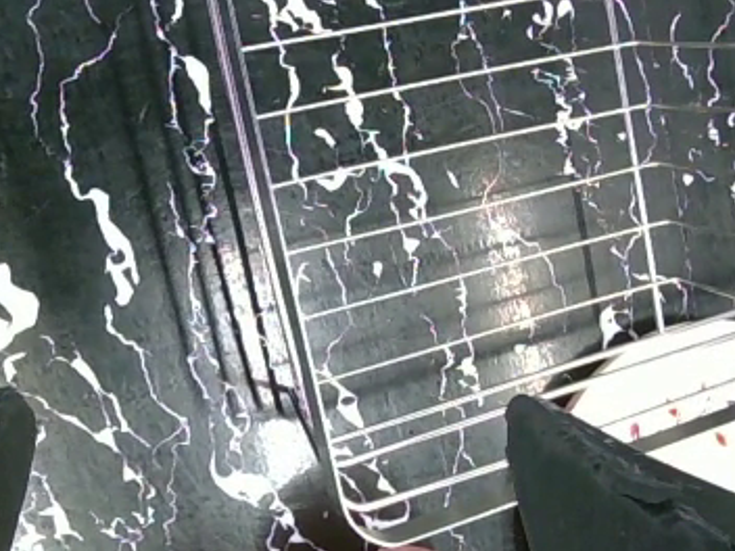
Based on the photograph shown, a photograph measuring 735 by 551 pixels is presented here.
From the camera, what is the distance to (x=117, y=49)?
0.349 metres

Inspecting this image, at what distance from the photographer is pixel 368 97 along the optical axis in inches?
15.53

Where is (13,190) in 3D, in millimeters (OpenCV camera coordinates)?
(-151, -36, 336)

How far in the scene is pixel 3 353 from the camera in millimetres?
337

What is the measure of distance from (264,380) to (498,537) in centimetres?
15.6

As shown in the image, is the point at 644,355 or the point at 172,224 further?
the point at 644,355

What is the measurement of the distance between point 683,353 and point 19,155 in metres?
0.354

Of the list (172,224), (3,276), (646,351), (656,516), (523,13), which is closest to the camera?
(656,516)

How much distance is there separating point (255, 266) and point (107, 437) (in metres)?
0.103

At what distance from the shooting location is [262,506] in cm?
38.4

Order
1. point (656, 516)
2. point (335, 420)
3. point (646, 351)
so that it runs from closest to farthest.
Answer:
1. point (656, 516)
2. point (335, 420)
3. point (646, 351)

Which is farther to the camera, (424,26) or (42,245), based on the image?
(424,26)

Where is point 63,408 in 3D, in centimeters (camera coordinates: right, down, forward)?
(-13.5, 5.9, 34.7)

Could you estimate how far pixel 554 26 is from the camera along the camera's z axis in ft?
1.412

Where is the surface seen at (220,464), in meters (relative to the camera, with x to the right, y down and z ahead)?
(-0.069, 0.089, 0.376)

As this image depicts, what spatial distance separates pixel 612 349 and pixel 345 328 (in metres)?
0.141

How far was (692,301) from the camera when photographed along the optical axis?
1.546 feet

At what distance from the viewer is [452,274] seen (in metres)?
0.416

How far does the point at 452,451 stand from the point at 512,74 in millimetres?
194

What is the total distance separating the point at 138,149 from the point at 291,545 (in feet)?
0.662

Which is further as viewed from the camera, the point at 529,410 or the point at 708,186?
the point at 708,186

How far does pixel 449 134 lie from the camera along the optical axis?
41.2 centimetres

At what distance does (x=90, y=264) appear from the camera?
1.145ft
